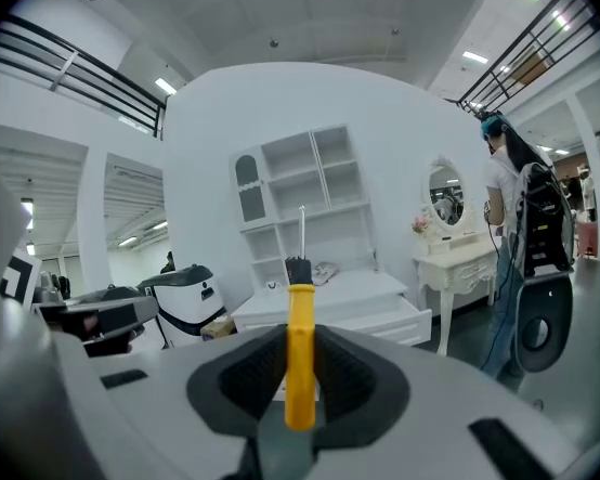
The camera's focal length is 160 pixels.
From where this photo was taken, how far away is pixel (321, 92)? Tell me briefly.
1.32 m or so.
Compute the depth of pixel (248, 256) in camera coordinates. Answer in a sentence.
Pixel (248, 256) sits about 1.27 m away.
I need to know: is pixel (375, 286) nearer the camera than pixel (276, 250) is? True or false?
True.
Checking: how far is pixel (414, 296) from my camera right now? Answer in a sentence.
The depth is 1.28 m.
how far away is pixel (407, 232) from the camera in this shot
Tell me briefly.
Somewhere near 1.28 m.
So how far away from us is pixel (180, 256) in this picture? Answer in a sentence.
It's roughly 1.68 m from the lens.
